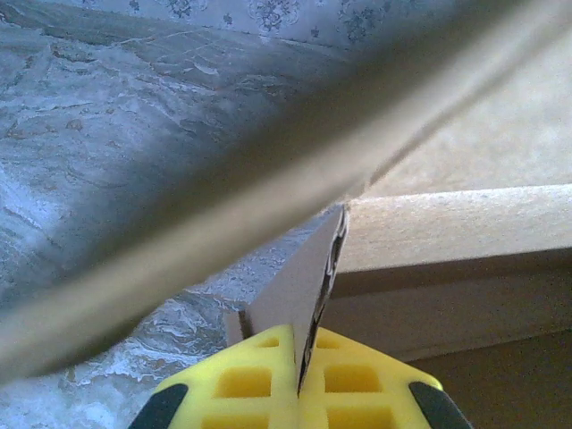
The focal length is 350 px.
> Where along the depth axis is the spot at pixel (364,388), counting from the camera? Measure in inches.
2.8in
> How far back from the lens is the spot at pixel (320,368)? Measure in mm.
69mm
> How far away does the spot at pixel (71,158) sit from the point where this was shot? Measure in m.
0.288m
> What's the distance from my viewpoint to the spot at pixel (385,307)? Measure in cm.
23.8cm
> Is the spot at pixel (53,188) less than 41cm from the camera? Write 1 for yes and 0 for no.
1
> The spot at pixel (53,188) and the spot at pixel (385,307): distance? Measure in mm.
262mm
